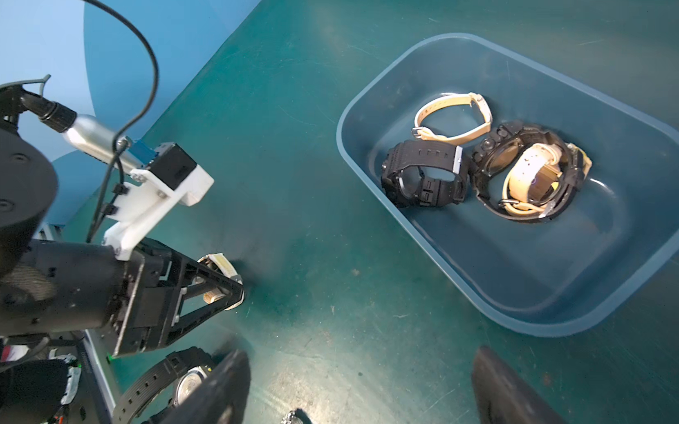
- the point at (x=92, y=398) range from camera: 32.3cm
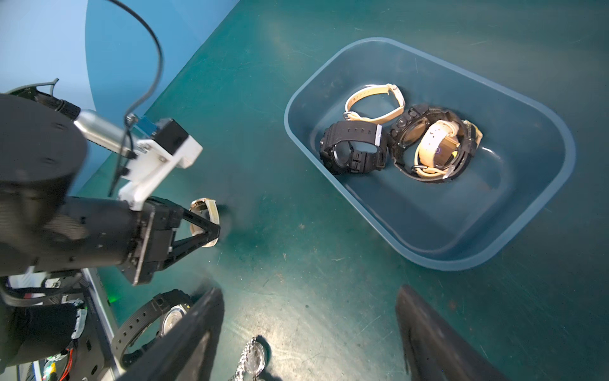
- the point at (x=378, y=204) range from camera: 25.3cm
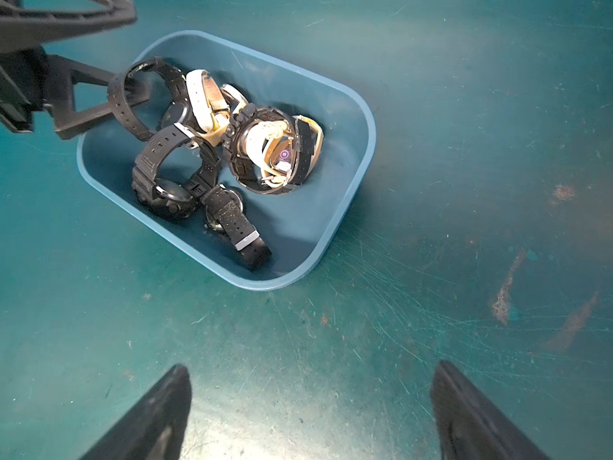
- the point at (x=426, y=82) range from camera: 30.5cm
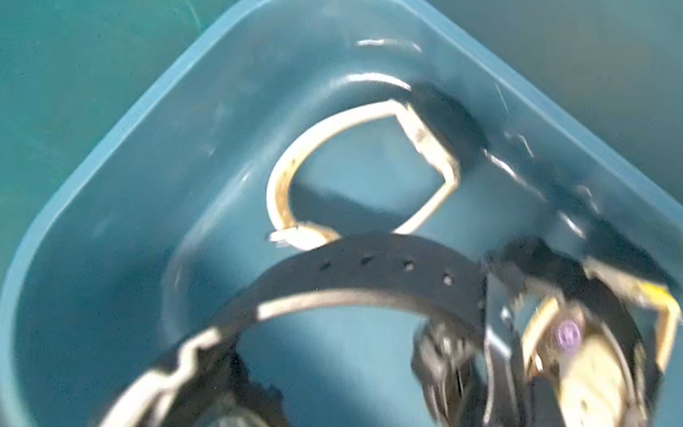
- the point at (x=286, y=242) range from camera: 23.4cm
